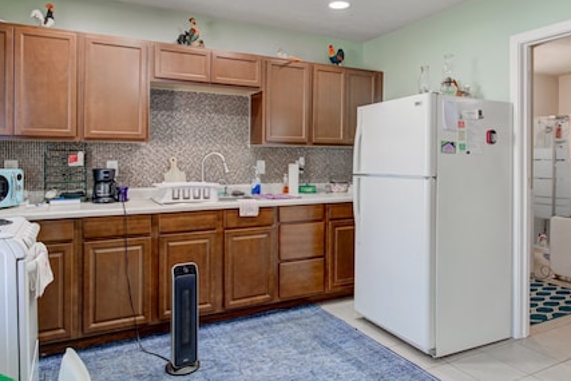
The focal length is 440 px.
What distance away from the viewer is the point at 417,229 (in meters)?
2.73

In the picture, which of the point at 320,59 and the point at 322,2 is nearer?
the point at 322,2

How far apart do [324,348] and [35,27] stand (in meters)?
2.85

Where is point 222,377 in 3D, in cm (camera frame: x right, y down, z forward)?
(-35, 105, 253)

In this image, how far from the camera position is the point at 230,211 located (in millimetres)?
3267

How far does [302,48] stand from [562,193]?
165 inches

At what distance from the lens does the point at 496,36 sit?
3017 mm

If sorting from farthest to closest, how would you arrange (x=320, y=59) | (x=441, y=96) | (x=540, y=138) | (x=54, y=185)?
(x=540, y=138)
(x=320, y=59)
(x=54, y=185)
(x=441, y=96)

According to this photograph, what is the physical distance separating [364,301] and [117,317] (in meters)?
1.74

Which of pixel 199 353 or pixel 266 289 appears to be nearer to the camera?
pixel 199 353

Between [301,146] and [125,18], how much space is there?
1.82 metres

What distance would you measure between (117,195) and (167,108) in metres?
0.83

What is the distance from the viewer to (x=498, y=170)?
9.45 ft

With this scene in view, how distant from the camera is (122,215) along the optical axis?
2.89 metres

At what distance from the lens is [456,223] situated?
8.99ft

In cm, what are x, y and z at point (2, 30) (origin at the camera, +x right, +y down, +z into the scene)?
(-183, -104, 277)

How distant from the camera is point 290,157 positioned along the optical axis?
4.16m

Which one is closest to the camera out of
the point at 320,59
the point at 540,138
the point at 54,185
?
the point at 54,185

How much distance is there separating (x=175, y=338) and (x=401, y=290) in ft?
4.74

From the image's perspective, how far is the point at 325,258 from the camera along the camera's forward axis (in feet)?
12.1

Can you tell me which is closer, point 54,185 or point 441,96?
point 441,96

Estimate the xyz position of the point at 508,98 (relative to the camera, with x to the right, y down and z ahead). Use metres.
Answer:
(1.55, -0.64, 2.96)

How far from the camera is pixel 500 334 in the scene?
2.97 m
